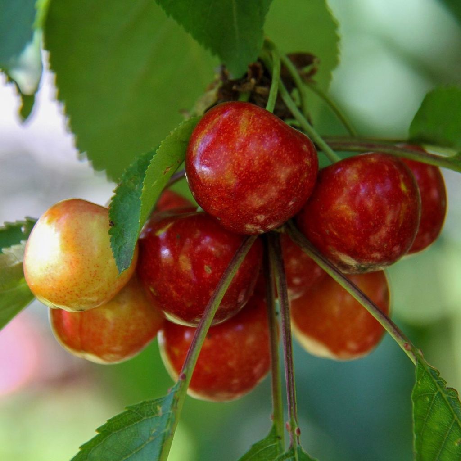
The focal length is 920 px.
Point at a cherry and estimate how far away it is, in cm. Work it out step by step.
Pixel: (249, 168)
Endpoints: (198, 123), (299, 209)
Size in pixels = sqrt((299 - 198)^2 + (209 - 123)^2) = 133 px
Physical size ≈ 2.1 cm
Depth = focal length * physical size / size in pixels = 920 * 2.1 / 133 = 14.5 cm
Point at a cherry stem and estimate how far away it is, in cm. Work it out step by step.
Pixel: (286, 333)
Endpoints: (275, 232), (296, 444)
Size in pixels = sqrt((296 - 275)^2 + (444 - 232)^2) = 213 px
Physical size ≈ 3.6 cm
Depth = focal length * physical size / size in pixels = 920 * 3.6 / 213 = 15.5 cm
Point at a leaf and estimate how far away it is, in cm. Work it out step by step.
Pixel: (145, 190)
Endpoints: (117, 266), (194, 117)
Size in pixels = sqrt((194 - 117)^2 + (266 - 117)^2) = 168 px
Physical size ≈ 2.8 cm
Depth = focal length * physical size / size in pixels = 920 * 2.8 / 168 = 15.3 cm
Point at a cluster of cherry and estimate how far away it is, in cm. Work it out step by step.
Pixel: (208, 241)
Endpoints: (40, 299), (443, 196)
Size in pixels = sqrt((443 - 40)^2 + (299 - 196)^2) = 416 px
Physical size ≈ 7.3 cm
Depth = focal length * physical size / size in pixels = 920 * 7.3 / 416 = 16.1 cm
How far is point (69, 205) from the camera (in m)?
0.160
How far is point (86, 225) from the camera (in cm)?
15.8
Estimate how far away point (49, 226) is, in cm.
15.9
